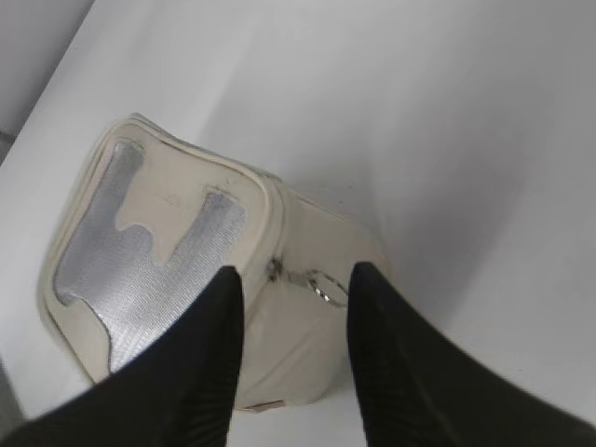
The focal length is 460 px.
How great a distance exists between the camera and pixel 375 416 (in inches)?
3.64

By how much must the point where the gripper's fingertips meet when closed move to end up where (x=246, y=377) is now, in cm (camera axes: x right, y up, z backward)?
(-2.5, -5.7, -10.0)

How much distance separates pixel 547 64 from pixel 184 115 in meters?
0.311

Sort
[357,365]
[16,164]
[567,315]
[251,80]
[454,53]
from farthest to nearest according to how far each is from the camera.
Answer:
[16,164], [251,80], [454,53], [567,315], [357,365]

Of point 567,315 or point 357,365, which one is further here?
point 567,315

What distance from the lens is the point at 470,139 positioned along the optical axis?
0.903ft

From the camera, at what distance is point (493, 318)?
238 mm

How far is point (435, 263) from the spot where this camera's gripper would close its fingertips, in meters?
0.163

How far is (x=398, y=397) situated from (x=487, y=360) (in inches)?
7.30

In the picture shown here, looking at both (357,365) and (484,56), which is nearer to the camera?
(357,365)

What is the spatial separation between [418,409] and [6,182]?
0.685 meters

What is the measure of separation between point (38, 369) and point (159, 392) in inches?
17.92

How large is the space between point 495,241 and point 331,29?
21.8 centimetres

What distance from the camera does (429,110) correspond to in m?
0.297

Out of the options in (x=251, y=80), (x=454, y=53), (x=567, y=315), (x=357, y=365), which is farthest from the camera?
(x=251, y=80)

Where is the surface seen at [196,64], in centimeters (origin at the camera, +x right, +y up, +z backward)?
(-10.3, 14.2, -45.9)

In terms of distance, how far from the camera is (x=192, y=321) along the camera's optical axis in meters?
0.089

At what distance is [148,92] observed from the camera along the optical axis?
1.615 ft

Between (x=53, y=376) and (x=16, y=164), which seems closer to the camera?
(x=53, y=376)

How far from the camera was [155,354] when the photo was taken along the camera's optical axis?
0.079 m

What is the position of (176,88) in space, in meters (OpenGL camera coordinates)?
(-0.125, 0.119, -0.465)

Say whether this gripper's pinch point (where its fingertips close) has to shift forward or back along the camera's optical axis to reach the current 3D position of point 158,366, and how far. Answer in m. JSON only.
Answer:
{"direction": "back", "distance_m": 0.046}

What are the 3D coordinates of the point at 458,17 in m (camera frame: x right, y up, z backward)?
(0.106, 0.127, -0.308)

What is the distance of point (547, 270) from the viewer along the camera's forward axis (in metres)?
0.232

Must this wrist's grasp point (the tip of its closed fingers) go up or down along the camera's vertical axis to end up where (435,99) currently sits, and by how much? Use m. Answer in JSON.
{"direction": "up", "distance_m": 0.095}

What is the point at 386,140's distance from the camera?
1.009 ft
